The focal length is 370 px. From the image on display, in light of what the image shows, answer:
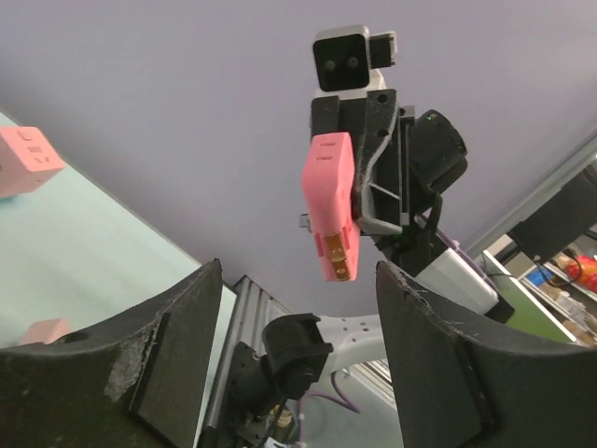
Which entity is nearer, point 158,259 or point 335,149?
point 335,149

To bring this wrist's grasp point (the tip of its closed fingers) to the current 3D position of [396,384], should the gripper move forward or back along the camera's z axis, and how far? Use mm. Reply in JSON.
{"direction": "back", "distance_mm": 39}

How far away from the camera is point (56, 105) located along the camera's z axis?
25.49 inches

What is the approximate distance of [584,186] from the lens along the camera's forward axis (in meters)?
0.854

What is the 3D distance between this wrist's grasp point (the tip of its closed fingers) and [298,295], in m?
0.677

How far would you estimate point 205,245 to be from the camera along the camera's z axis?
2.481 feet

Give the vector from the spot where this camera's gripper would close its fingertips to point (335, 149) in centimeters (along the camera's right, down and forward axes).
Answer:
(1.7, -5.2, 1.5)

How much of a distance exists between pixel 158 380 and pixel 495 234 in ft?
2.655

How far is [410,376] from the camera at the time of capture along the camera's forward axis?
97mm

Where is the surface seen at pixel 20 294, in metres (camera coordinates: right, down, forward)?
(-0.295, 0.071, 0.379)

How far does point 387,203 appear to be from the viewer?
0.799ft

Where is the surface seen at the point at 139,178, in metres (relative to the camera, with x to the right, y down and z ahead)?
(-0.314, -0.093, 0.701)

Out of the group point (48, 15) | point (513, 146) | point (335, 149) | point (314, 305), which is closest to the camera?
point (335, 149)

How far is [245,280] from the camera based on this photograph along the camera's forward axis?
0.772 metres

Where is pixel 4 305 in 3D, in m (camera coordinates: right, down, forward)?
(-0.295, 0.078, 0.358)

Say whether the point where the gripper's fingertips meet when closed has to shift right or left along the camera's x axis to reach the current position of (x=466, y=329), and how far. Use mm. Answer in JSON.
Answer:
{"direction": "right", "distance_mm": 38}

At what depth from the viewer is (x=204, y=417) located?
44.2 centimetres

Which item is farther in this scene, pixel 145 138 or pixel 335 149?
pixel 145 138

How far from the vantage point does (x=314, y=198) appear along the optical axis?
153 millimetres

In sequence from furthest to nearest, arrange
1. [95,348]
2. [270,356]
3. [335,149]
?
1. [270,356]
2. [335,149]
3. [95,348]

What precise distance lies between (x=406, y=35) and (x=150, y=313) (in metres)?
0.680

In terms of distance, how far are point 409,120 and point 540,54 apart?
1.834 feet

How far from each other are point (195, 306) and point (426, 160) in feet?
0.896

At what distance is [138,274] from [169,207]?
21.6cm

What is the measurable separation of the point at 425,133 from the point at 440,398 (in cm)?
28.6

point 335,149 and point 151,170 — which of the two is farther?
point 151,170

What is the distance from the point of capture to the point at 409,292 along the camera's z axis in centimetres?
10.6
